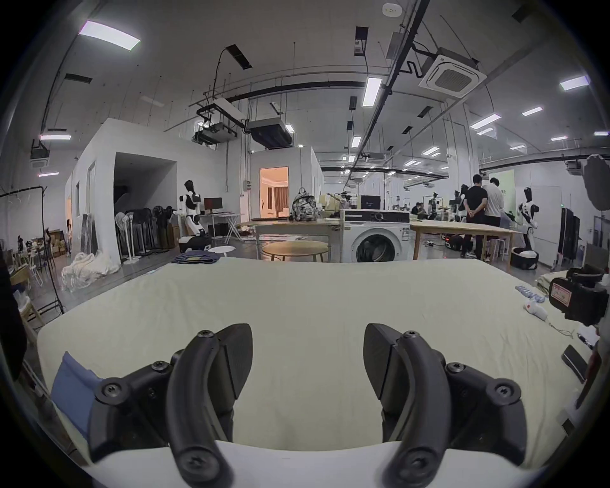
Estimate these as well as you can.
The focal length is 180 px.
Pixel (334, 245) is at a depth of 179 centimetres.
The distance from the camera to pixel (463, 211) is 310 centimetres.
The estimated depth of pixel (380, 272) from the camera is 83 centimetres.
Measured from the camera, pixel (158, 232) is 371 centimetres away.
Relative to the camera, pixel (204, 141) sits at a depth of 497 centimetres.
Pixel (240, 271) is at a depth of 85 centimetres.
